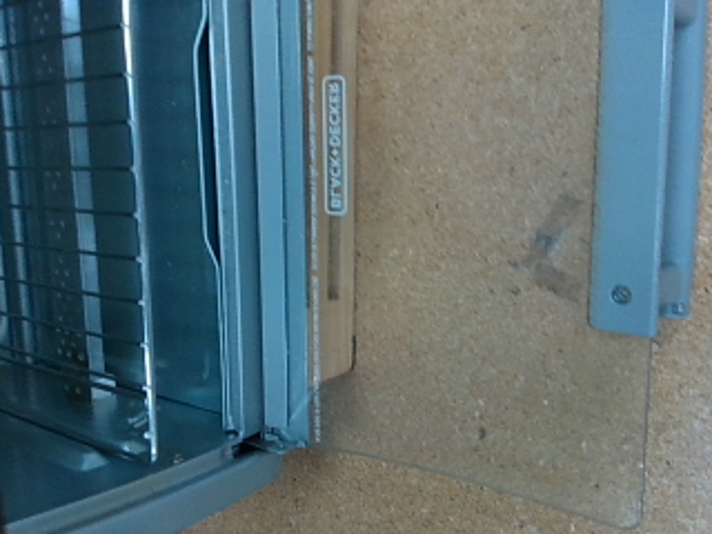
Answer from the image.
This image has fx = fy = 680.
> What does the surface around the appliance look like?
It is a tan, speckled surface that looks like particle board or cork.
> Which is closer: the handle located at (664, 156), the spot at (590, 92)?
The handle located at (664, 156).
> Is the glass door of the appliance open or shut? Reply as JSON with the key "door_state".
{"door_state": "open"}
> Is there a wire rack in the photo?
Yes, there is.
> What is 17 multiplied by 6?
It is 102.
